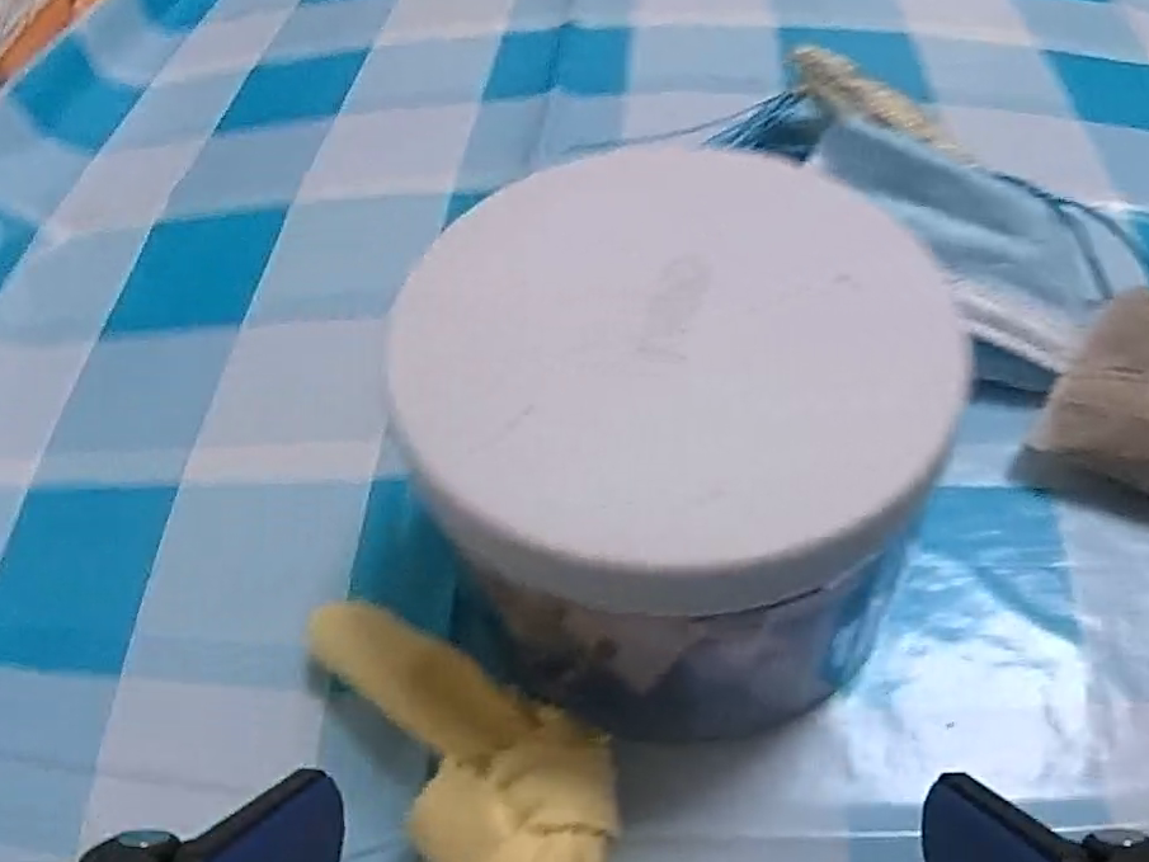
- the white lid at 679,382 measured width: 93 mm
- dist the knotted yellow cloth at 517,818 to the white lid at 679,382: 78 mm
